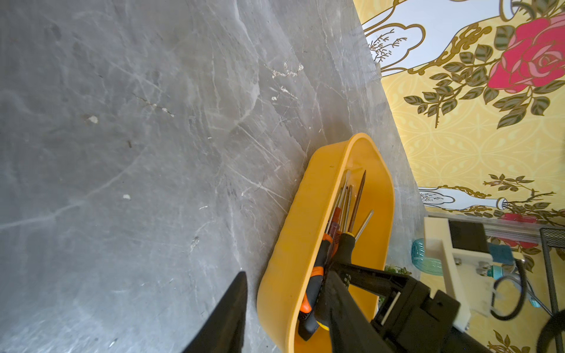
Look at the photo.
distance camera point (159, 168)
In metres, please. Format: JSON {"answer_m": 0.150}
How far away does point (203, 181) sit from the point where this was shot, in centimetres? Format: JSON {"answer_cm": 17.3}
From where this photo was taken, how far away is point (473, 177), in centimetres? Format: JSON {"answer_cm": 58.2}
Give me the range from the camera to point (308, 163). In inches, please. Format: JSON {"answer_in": 10.6}
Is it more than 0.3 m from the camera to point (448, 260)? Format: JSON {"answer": false}
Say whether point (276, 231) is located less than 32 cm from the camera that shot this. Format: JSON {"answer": true}
